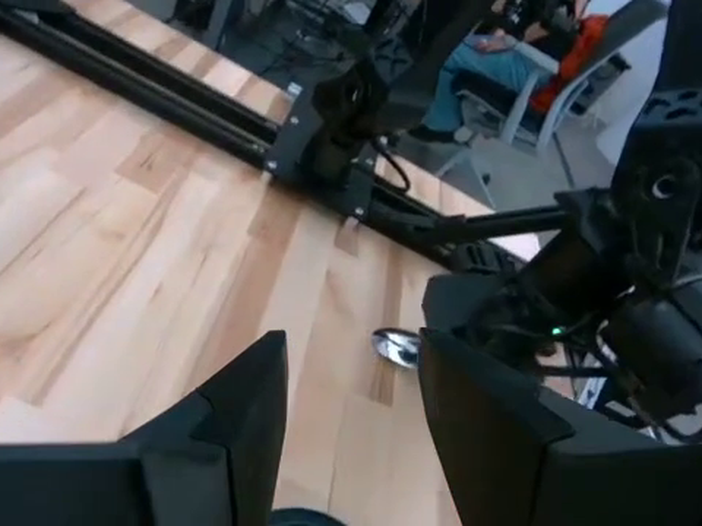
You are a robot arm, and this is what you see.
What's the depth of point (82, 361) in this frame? I'd say 30.2 cm.
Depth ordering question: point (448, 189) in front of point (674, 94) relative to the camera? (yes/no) no
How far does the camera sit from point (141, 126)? Maybe 47.3 cm.
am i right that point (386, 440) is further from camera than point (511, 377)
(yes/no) yes
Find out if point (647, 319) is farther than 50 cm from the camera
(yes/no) no
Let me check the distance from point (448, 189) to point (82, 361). 56.0 cm
